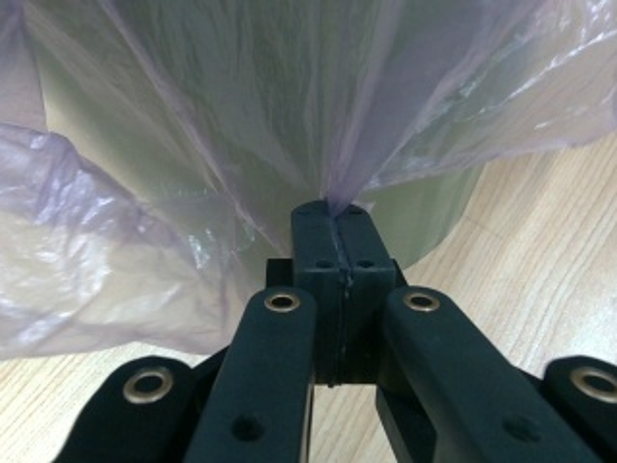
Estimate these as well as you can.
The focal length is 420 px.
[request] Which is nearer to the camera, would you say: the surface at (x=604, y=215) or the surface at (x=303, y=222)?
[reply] The surface at (x=303, y=222)
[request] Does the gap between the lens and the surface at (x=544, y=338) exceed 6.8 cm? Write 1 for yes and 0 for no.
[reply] 1
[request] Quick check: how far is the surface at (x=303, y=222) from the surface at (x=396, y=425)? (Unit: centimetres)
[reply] 4.8 cm
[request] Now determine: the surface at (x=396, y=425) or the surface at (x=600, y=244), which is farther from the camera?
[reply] The surface at (x=600, y=244)
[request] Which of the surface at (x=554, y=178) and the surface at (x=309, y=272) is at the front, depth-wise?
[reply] The surface at (x=309, y=272)
